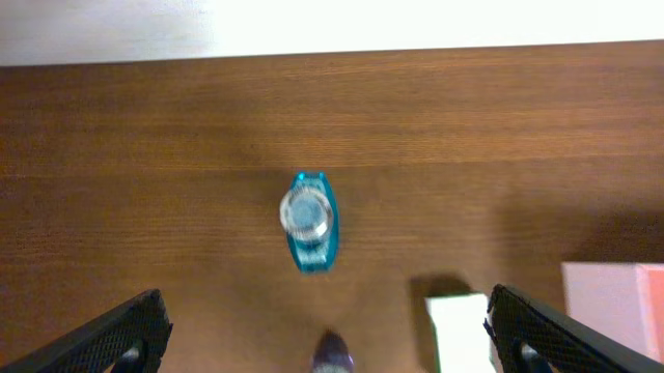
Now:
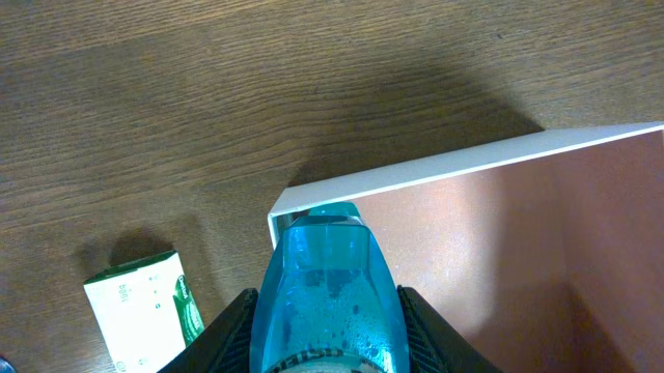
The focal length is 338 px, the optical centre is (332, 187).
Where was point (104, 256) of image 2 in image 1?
[427, 284]
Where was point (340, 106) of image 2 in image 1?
[587, 222]
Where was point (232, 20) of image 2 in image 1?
[527, 162]
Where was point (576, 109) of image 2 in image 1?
out of view
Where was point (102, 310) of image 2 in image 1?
[443, 318]
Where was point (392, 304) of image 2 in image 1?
on the gripper
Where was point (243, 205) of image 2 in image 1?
[520, 271]
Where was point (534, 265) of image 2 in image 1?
out of view
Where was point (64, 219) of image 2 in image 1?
[407, 256]
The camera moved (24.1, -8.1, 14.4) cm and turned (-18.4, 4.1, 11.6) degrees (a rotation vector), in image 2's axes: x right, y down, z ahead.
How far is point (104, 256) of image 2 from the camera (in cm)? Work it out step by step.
In image 1: (427, 284)
Lens distortion: small
Corrected for the turn = (427, 284) rotated by (18.4, -4.1, -11.6) degrees = (405, 155)
Parallax in x = 405 - 104 = 301 px
Pixels from centre = 405 - 332 = 73 px
Depth = (focal length * move right - pixels from centre * move ahead) / parallax = (338 * 24.1 - 73 * 14.4) / 301 = (8145.8 - 1051.2) / 301 = 7094.6 / 301 = 23.6 cm
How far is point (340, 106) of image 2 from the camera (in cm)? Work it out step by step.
In image 1: (587, 222)
Lens distortion: small
Corrected for the turn = (587, 222) rotated by (18.4, -4.1, -11.6) degrees = (551, 64)
Parallax in x = 551 - 340 = 211 px
Pixels from centre = 551 - 332 = 219 px
Depth = (focal length * move right - pixels from centre * move ahead) / parallax = (338 * 24.1 - 219 * 14.4) / 211 = (8145.8 - 3153.6) / 211 = 4992.2 / 211 = 23.7 cm
